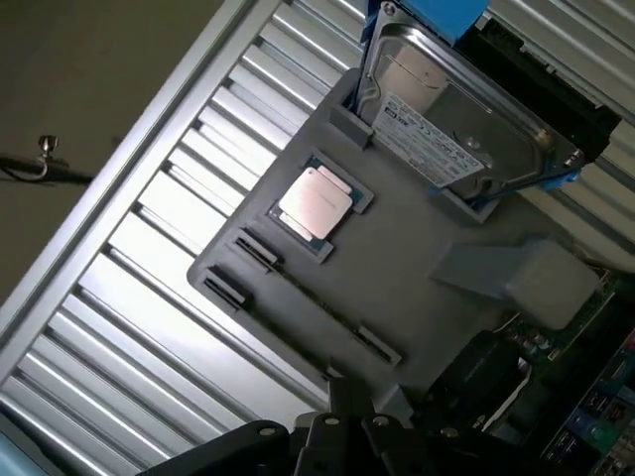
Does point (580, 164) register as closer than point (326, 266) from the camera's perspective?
Yes

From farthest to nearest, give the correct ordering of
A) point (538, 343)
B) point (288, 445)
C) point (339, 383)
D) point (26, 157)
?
point (26, 157) > point (538, 343) > point (339, 383) > point (288, 445)

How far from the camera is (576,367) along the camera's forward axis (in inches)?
11.31

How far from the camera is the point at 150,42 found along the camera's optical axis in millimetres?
1143

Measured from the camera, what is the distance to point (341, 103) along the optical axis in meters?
0.26

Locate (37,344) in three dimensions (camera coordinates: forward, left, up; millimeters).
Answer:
(302, 219, -80)

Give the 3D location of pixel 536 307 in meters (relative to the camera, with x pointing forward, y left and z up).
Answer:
(0.154, -0.087, -0.026)

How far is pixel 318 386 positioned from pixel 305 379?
0.043 feet

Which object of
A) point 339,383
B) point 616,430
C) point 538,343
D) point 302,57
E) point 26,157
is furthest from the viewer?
point 26,157

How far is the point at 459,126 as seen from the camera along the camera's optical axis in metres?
0.18

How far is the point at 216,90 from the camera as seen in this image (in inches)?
11.98

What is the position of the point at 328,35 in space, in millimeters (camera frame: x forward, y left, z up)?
(303, -10, 162)

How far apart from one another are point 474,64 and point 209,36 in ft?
0.76

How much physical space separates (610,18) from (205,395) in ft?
1.41

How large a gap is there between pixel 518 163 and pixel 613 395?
199 millimetres

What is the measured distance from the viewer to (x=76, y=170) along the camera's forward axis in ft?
1.78

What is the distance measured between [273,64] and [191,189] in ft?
0.38

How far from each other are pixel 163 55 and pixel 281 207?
1.09 m

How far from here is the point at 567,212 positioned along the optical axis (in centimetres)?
30.0

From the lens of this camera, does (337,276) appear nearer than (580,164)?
No

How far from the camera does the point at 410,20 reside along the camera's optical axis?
14.5 centimetres

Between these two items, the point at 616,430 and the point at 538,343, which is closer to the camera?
the point at 538,343

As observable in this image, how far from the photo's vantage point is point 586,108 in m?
0.14
